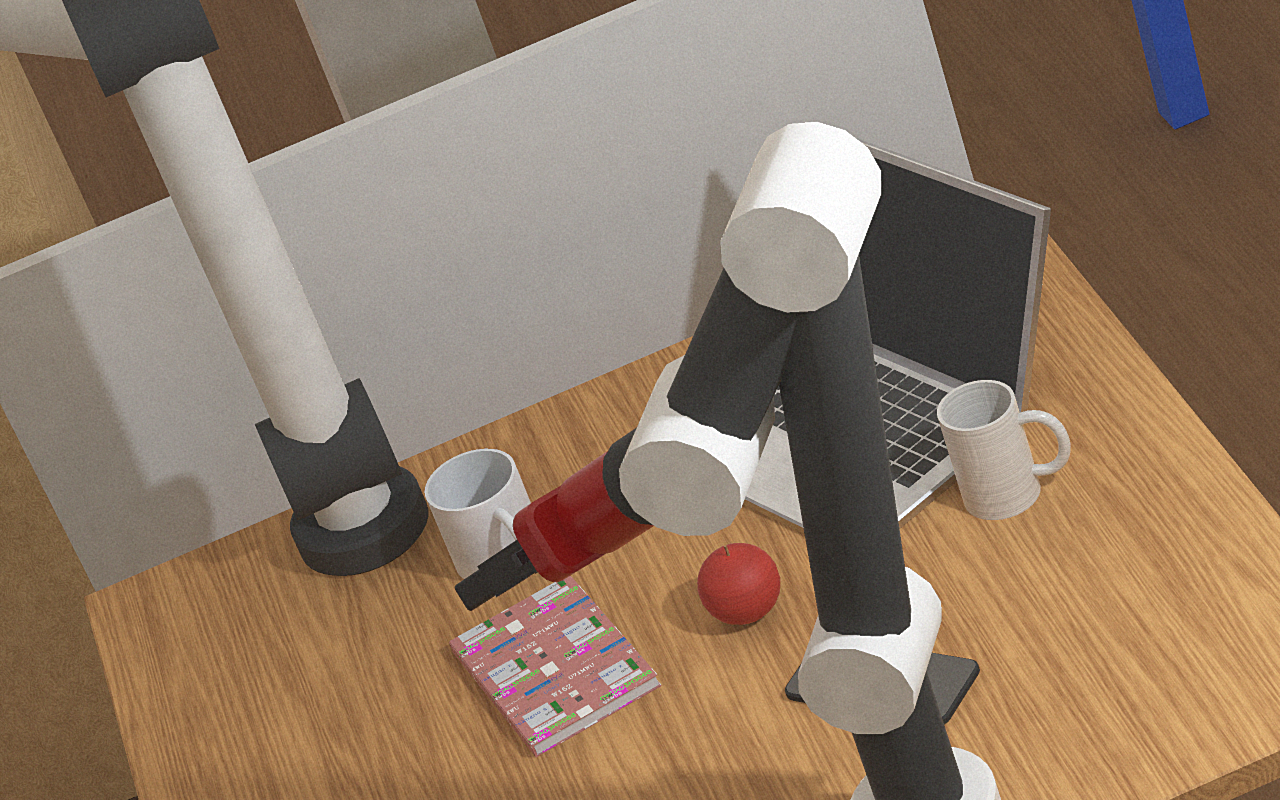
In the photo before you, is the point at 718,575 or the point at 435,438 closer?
the point at 718,575

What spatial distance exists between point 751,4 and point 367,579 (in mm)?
682

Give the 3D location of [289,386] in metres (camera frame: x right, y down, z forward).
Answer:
(-0.305, -0.012, 2.987)

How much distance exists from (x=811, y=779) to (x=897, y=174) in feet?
1.99

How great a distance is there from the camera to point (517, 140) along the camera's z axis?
329.5cm

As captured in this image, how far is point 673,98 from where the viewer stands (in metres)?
3.32

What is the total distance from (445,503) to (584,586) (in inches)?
6.12

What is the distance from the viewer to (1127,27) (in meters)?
4.83

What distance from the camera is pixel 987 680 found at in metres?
2.73

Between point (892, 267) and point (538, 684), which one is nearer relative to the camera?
point (538, 684)

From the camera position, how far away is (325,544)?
3.07m

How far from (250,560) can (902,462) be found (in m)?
0.62

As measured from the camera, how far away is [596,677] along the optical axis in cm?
284.8

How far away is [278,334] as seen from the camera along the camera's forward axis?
2.96 meters

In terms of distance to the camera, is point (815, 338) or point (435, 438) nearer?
point (815, 338)

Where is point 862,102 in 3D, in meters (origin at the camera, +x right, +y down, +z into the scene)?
(0.219, -0.293, 3.384)

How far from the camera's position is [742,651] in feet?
9.32
